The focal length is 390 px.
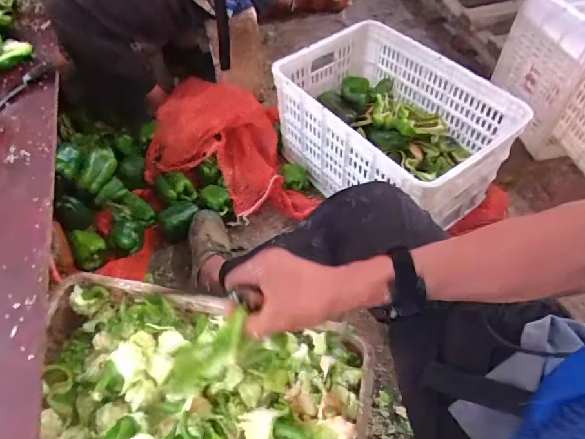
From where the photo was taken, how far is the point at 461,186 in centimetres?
81.6

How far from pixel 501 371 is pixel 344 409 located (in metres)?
0.200

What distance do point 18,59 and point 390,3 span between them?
117.4 cm

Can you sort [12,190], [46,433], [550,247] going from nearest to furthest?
[550,247] → [46,433] → [12,190]

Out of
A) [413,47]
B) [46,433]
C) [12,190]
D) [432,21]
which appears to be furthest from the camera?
[432,21]

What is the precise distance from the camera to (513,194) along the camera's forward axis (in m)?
1.030

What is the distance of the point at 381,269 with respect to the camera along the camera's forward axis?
408 mm

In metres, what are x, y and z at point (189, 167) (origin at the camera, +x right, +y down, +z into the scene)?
(-0.281, -0.142, 1.080)

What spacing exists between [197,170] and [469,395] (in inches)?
33.69

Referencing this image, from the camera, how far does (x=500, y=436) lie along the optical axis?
40.5cm

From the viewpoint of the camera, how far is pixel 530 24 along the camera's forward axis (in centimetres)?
95.6

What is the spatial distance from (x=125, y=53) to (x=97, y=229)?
49.1 cm

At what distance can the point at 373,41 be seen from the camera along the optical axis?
1045mm

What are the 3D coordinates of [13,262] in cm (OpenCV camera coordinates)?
(-42.1, 6.5, 59.6)

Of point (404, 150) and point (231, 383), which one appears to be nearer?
point (231, 383)

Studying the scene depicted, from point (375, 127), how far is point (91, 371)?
2.692 ft

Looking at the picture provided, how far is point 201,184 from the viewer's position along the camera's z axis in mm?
1092

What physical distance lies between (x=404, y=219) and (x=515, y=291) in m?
0.211

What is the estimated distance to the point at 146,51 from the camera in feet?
4.071

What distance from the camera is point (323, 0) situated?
1.561m

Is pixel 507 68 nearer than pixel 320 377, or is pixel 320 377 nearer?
pixel 320 377

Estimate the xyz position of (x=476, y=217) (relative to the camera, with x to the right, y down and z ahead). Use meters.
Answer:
(0.475, -0.004, 1.020)
